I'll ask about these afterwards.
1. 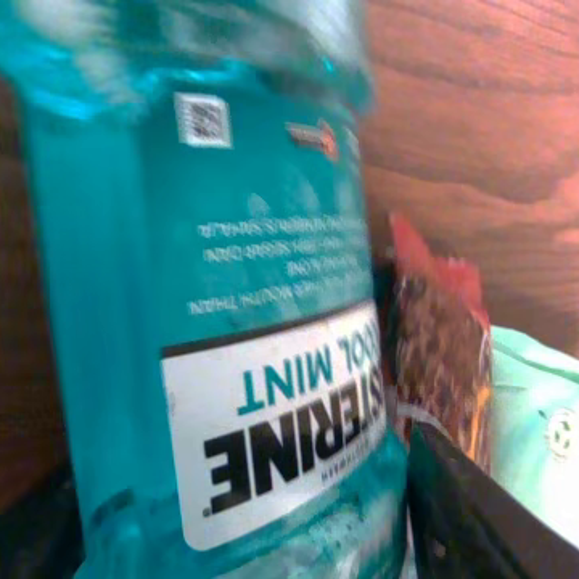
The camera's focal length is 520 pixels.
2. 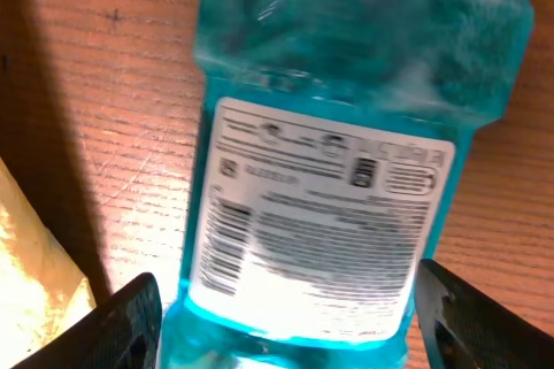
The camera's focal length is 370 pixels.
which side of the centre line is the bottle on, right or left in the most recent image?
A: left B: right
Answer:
B
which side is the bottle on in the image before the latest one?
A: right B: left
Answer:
B
